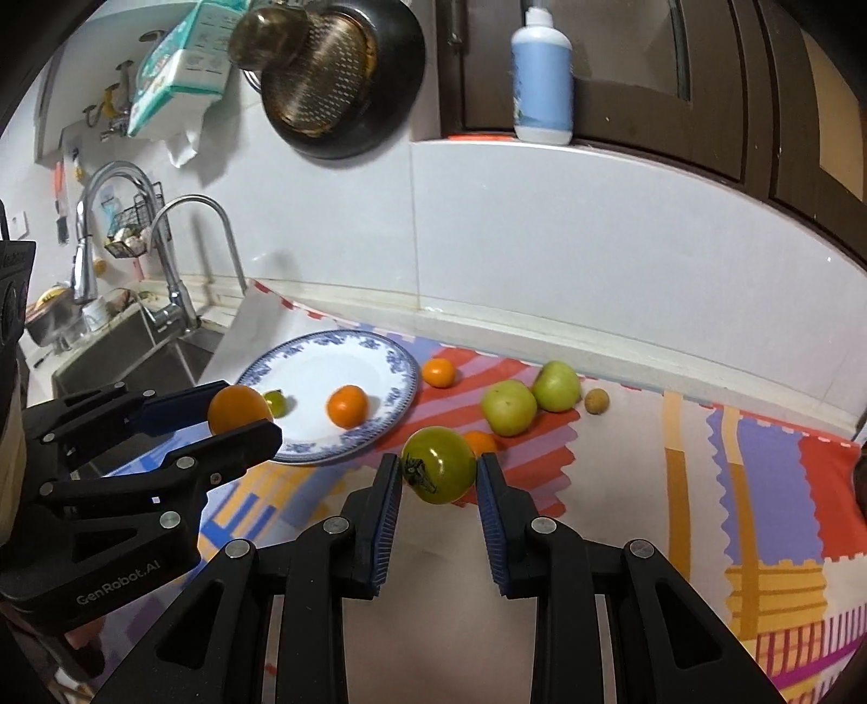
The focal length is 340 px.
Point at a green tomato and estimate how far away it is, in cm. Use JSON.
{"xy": [438, 460], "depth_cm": 11.3}
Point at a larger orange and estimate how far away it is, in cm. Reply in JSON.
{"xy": [236, 406], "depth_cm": 13.1}
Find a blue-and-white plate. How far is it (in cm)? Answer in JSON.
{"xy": [308, 367], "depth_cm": 39.1}
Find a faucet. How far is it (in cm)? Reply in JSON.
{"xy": [179, 309], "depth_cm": 50.4}
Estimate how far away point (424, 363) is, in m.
0.391
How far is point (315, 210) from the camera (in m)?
0.385
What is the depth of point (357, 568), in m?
0.067
